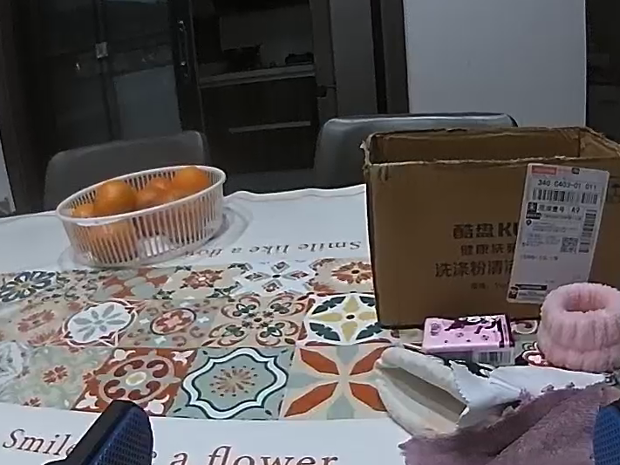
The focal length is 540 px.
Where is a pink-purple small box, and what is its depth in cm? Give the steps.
Location: (473, 337)
Endpoints: (422, 340), (513, 340)
Span in the image = 513 − 422 = 91 px
True span ≈ 7.1 cm
Distance from the camera = focal length × true span ÷ span in the image = 540 × 7.1 ÷ 91 = 42.1 cm
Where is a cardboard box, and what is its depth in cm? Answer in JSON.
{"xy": [444, 191], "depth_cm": 42.7}
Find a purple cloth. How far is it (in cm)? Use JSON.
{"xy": [526, 463], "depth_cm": 29.7}
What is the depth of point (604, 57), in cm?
346.5
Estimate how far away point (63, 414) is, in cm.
37.8
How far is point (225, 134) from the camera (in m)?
3.55
